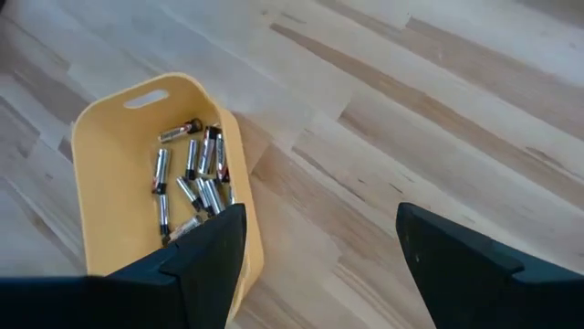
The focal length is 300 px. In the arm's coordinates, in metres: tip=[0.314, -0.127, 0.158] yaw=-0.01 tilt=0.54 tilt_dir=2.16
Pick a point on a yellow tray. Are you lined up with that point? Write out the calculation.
Yellow tray: at (116, 131)
Spot straight below the gripper: (366, 200)
Offset right in the image: about -0.238 m
Offset up in the image: about 0.066 m
Image right, in the arm's axes = (cos(yaw), sin(yaw)) = (cos(-0.01), sin(-0.01)) = (1.000, -0.010)
Image up, in the arm's axes = (-sin(yaw), cos(yaw)) = (0.010, 1.000)
Move = offset right * image right + offset up * image up = -0.238 * (1.000, -0.010) + 0.066 * (0.010, 1.000) = (-0.237, 0.068) m
Goal = tip + move = (0.314, -0.127) + (-0.237, 0.068) = (0.077, -0.059) m
Length of the move = sqrt((-0.237)^2 + 0.068^2) = 0.247 m
Lined up (within 0.02 m)? 0.247 >= 0.02, so no
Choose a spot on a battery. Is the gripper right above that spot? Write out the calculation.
Battery: at (192, 127)
Spot straight below the gripper: (366, 200)
Offset right in the image: about -0.180 m
Offset up in the image: about 0.074 m
Image right, in the arm's axes = (cos(yaw), sin(yaw)) = (cos(-0.01), sin(-0.01)) = (1.000, -0.010)
Image up, in the arm's axes = (-sin(yaw), cos(yaw)) = (0.010, 1.000)
Move = offset right * image right + offset up * image up = -0.180 * (1.000, -0.010) + 0.074 * (0.010, 1.000) = (-0.179, 0.076) m
Goal = tip + move = (0.314, -0.127) + (-0.179, 0.076) = (0.135, -0.051) m
Length of the move = sqrt((-0.179)^2 + 0.076^2) = 0.194 m
Lined up (within 0.02 m)? 0.194 >= 0.02, so no
